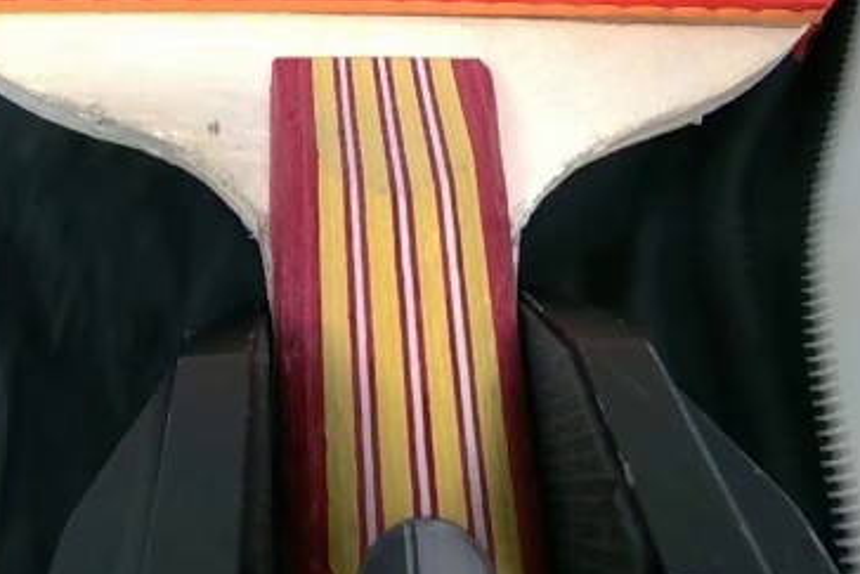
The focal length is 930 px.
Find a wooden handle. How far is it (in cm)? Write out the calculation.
Location: (395, 301)
Endpoints: (290, 439), (523, 424)
Size in pixels = sqrt((523 - 290)**2 + (439 - 424)**2) = 233 px
Physical size ~ 2.1 cm
Distance = focal length * physical size / size in pixels = 930 * 2.1 / 233 = 8.4 cm
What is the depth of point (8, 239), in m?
0.130
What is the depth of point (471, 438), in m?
0.082
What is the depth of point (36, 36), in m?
0.109
